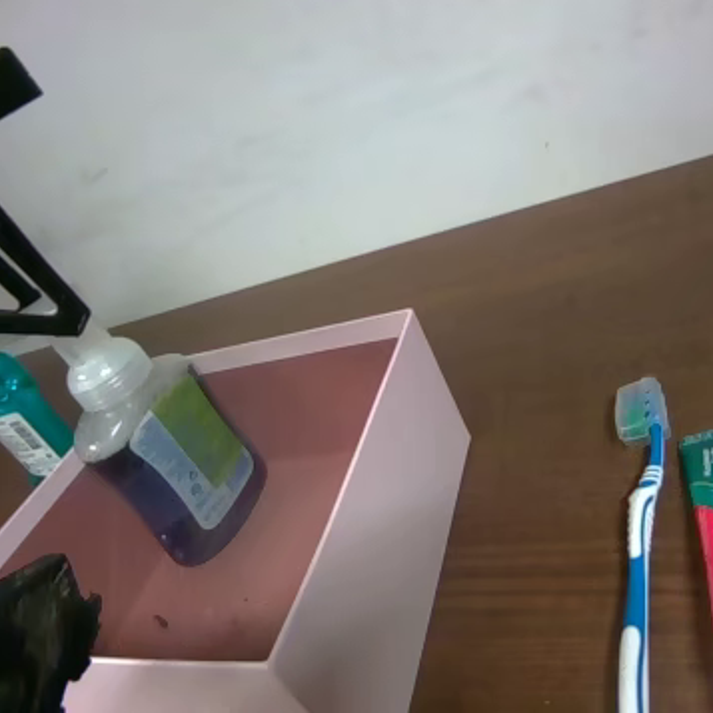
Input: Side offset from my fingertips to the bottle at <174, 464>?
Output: Left by 11.8 cm.
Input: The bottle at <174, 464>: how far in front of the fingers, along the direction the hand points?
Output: Approximately 22.1 cm.
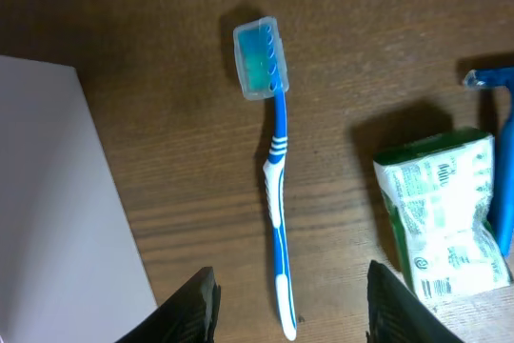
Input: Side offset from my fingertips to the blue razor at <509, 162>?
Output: Right by 12.6 cm.
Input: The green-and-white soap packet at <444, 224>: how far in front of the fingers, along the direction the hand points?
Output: Approximately 6.1 cm.
